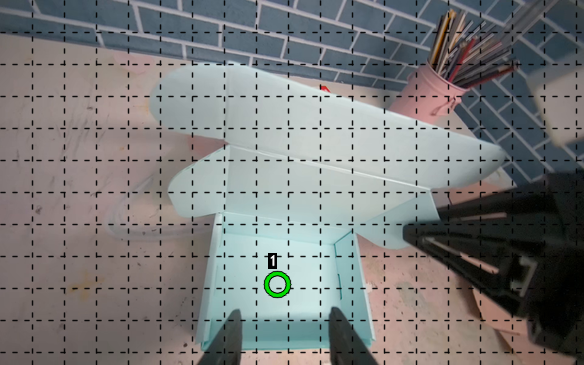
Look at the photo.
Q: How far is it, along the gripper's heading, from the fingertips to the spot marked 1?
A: 9.9cm.
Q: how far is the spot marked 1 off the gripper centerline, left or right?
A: Around 0.5cm left.
